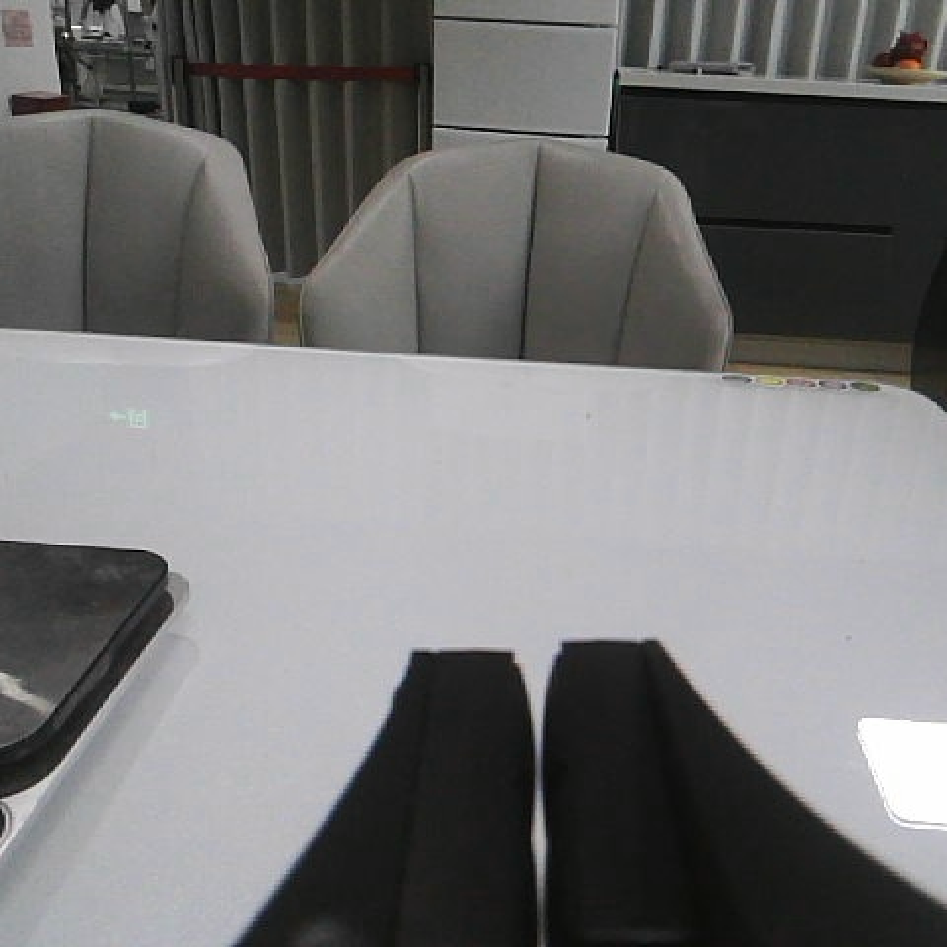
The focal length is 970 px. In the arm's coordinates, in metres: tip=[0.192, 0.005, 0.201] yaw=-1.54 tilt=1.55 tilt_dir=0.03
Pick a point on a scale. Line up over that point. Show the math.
Scale: pixel (14, 636)
Going straight down, the gripper lands at: (540, 717)
Offset right in the image ~ -0.203 m
Offset up in the image ~ 0.238 m
Image right, in the arm's axes = (cos(yaw), sin(yaw)) = (cos(-1.54), sin(-1.54)) = (0.031, -1.000)
Image up, in the arm's axes = (-sin(yaw), cos(yaw)) = (1.000, 0.031)
Move = offset right * image right + offset up * image up = -0.203 * (0.031, -1.000) + 0.238 * (1.000, 0.031) = (0.232, 0.210) m
Target = tip + move = (0.192, 0.005) + (0.232, 0.210) = (0.424, 0.215) m
Length of the move = sqrt(0.232**2 + 0.210**2) = 0.313 m
Lined up before moving (within 0.02 m)? 0.313 >= 0.02, so no
